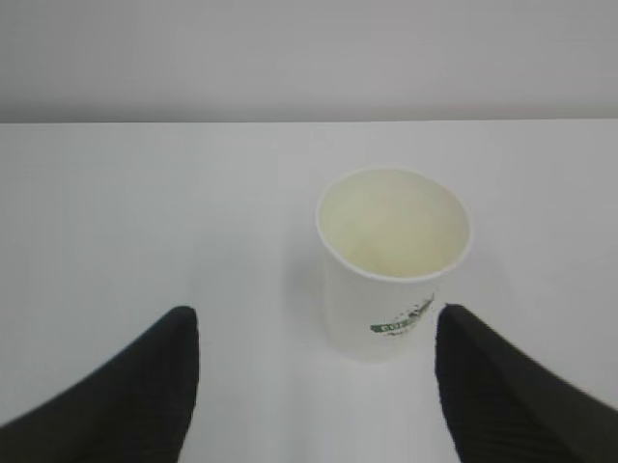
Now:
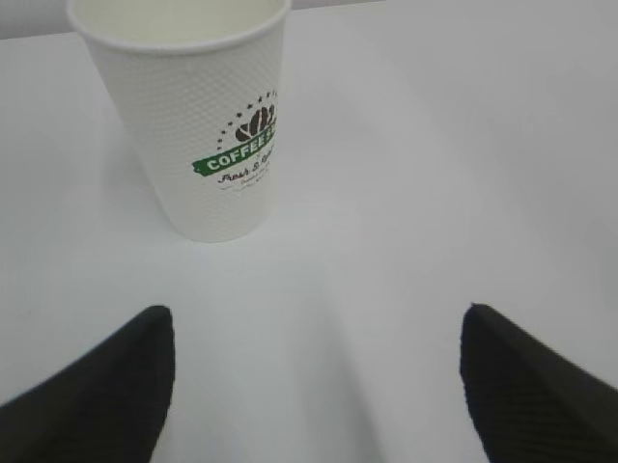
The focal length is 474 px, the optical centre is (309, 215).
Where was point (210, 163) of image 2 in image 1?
[383, 327]
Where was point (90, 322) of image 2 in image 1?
[273, 419]
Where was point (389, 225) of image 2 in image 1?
hidden
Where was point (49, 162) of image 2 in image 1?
[242, 259]
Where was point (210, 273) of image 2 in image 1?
[360, 394]
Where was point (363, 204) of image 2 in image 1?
hidden
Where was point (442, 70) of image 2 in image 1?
[576, 218]
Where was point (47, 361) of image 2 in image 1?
[245, 445]
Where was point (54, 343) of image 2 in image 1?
[249, 431]
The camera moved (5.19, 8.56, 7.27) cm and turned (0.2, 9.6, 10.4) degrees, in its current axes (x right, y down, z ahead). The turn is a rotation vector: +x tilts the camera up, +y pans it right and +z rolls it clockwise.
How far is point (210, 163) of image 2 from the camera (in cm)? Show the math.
Match in image 1: (383, 327)
Lens distortion: small
With the camera's turn undone = (383, 327) rotated by (-0.2, -9.6, -10.4) degrees = (322, 319)
Disparity in y = 319 - 163 = 156 px
Pixels from centre = 319 - 215 = 104 px
Depth = (focal length · move down - pixels from centre · move ahead) / disparity = (474 · 8.56 - 104 · 7.27) / 156 = (4057.44 - 756.08) / 156 = 3301.36 / 156 = 21.2 cm
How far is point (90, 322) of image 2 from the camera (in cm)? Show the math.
Match in image 1: (273, 419)
Lens distortion: small
With the camera's turn undone = (273, 419) rotated by (-0.2, -9.6, -10.4) degrees = (231, 436)
Disparity in x = 231 - 90 = 141 px
Pixels from centre = 231 - 309 = -78 px
Depth = (focal length · move right - pixels from centre · move ahead) / disparity = (474 · 5.19 - (-78) · 7.27) / 141 = (2460.06 - (-567.06)) / 141 = 3027.12 / 141 = 21.5 cm
